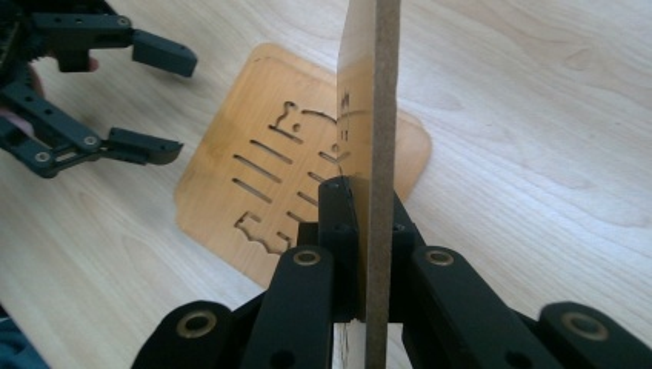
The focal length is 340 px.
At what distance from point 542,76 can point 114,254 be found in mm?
327

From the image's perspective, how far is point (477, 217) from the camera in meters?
0.200

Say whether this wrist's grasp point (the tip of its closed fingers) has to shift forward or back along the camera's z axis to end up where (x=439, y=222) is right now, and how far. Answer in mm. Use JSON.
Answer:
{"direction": "forward", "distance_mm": 93}

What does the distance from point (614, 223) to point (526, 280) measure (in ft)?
0.182

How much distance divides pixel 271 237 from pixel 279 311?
0.558ft

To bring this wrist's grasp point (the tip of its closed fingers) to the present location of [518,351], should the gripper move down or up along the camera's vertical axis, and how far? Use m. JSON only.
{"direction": "down", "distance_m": 0.017}

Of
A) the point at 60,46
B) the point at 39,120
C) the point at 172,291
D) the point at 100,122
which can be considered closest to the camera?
the point at 39,120

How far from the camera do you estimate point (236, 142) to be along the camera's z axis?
9.35 inches

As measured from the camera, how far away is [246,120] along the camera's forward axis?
0.776 feet

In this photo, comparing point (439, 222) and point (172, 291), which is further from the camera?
point (172, 291)

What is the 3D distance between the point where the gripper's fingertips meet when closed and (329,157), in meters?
0.109

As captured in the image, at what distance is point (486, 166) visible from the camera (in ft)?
0.659

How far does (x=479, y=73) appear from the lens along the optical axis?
0.677ft

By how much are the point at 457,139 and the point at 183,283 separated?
21.6 cm

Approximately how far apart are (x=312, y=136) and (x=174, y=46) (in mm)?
112

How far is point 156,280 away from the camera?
9.96 inches

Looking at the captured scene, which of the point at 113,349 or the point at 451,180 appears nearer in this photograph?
the point at 451,180

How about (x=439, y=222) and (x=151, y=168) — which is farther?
(x=151, y=168)

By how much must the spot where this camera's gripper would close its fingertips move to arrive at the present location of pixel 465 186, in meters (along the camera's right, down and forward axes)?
(0.076, -0.005, 0.091)

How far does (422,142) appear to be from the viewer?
204 mm

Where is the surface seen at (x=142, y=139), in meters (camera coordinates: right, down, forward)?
(-0.106, -0.026, 0.192)

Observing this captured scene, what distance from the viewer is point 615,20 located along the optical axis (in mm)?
190

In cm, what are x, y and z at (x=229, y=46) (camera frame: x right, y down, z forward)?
(-7.3, -10.5, 25.4)

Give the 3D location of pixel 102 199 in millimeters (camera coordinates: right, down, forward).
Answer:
(-183, 12, 272)

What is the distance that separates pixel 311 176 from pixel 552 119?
0.148 m

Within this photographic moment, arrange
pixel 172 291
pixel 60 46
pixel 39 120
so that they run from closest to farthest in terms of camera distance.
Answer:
1. pixel 39 120
2. pixel 60 46
3. pixel 172 291

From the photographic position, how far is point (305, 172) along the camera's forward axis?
0.728 ft
